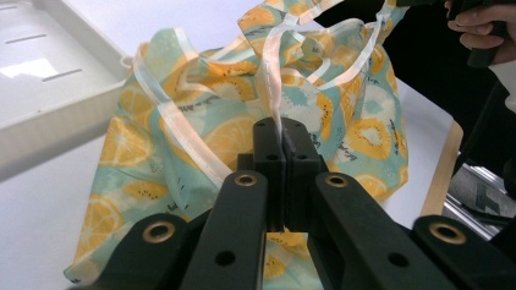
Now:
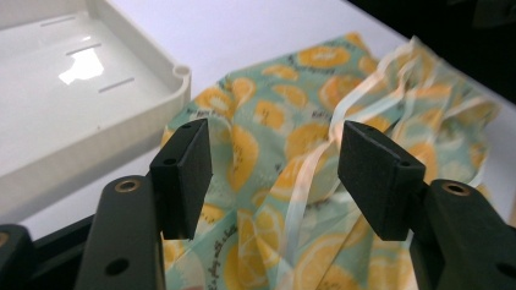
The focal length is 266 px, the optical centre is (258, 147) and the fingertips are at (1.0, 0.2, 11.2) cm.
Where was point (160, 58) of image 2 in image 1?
[108, 49]
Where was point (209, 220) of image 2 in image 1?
[153, 196]
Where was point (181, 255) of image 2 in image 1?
[121, 226]
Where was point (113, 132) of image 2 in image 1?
[55, 116]
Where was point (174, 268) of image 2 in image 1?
[112, 238]
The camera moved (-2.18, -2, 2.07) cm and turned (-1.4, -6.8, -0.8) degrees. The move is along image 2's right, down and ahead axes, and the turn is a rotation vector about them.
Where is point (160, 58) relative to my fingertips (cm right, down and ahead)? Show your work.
In image 1: (108, 49)
Lens distortion: small, but the point shifts too little to triangulate reliably
Estimated depth ≈ 24.8 cm
Right of the camera = (x - centre x) * depth / focal length = (160 - 258) * 24.8 / 266 = -9.1 cm
Down from the camera = (y - centre y) * depth / focal length = (58 - 147) * 24.8 / 266 = -8.3 cm
Offset = (right, down, depth) - fingertips = (-9.1, -8.3, 24.8) - (1.0, 0.2, 11.2) = (-10.1, -8.5, 13.6) cm
Between the fingers? no
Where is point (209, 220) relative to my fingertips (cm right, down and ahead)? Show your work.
In image 1: (153, 196)
Lens distortion: small
Corrected for the turn = (153, 196) rotated by (1.4, 6.8, 0.8) degrees = (188, 186)
Shift in y = 186 - 220 = -34 px
Pixels from centre = 186 - 147 = 39 px
Depth = (focal length * move down - pixels from centre * move ahead) / shift = (266 * (-2) - 39 * 2.07) / (-34) = (-532 - 80.73) / (-34) = -612.73 / (-34) = 18.0 cm
Right of the camera = (x - centre x) * depth / focal length = (209 - 258) * 18.0 / 266 = -3.3 cm
Down from the camera = (y - centre y) * depth / focal length = (220 - 147) * 18.0 / 266 = 4.9 cm
Offset = (right, down, depth) - fingertips = (-3.3, 4.9, 18.0) - (1.0, 0.2, 11.2) = (-4.3, 4.7, 6.8) cm
Between the fingers? no
